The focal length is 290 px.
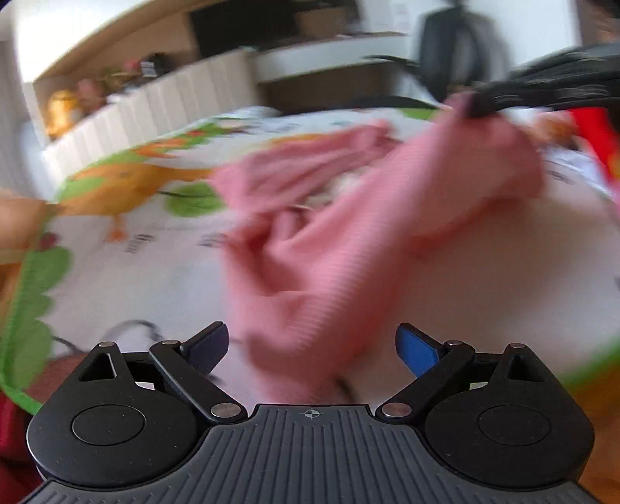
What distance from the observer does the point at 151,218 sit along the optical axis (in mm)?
363

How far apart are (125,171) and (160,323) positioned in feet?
1.316

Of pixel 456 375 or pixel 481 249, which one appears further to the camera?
pixel 481 249

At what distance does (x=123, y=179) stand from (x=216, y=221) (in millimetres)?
235

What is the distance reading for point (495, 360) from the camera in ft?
0.267

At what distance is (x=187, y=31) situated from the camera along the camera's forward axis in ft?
4.374

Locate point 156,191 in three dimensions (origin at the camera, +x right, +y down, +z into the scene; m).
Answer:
(-0.246, -0.105, 0.423)

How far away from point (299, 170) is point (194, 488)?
1.056 ft

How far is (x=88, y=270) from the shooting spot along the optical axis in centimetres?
25.3

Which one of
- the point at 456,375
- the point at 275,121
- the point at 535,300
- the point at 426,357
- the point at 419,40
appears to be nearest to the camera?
the point at 456,375

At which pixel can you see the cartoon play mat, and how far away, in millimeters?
(128, 248), 301 millimeters

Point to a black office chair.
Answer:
[457,62]

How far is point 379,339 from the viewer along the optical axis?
7.30 inches

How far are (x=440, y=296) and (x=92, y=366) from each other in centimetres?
21.6

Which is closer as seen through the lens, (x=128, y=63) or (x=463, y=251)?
(x=463, y=251)

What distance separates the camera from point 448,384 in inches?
2.78

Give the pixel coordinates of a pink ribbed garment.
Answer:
(349, 240)

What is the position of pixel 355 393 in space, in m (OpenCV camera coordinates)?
(0.028, 0.081, 0.159)

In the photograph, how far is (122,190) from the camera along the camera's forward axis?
15.58 inches

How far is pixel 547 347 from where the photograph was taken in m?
0.143
